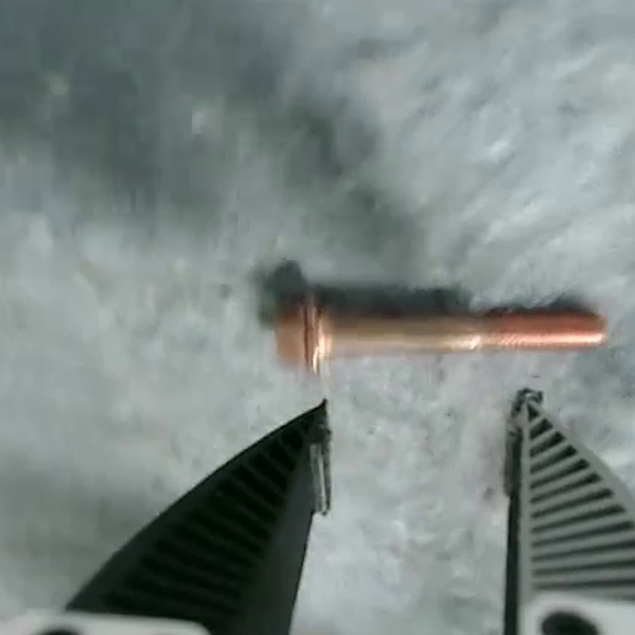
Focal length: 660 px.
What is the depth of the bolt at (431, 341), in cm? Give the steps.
Physical size ~ 7.5 cm
Edge pixels: (276, 334), (586, 348)
Size in pixels = sqrt((586 - 276)**2 + (348 - 334)**2) = 310 px
Depth = focal length * physical size / size in pixels = 660 * 7.5 / 310 = 16.0 cm
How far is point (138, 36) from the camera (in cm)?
14.2
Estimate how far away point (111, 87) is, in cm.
14.6
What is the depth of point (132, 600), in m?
0.084
